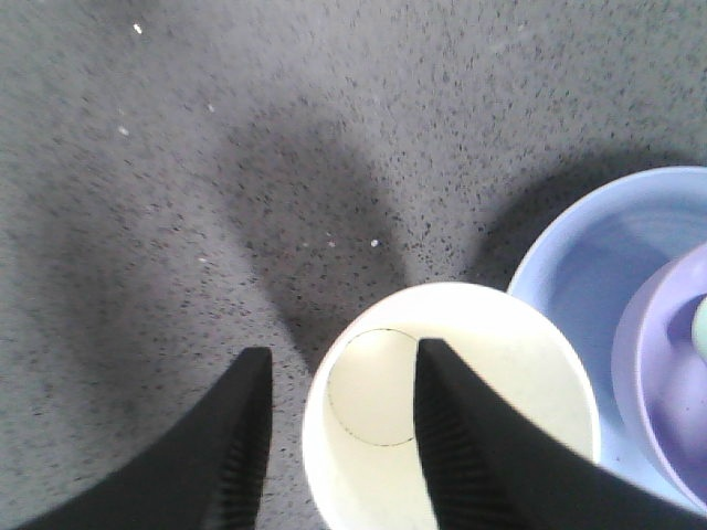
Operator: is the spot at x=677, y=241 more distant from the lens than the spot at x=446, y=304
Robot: yes
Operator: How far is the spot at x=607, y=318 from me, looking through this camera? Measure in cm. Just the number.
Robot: 28.4
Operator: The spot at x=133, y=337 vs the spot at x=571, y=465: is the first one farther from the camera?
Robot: yes
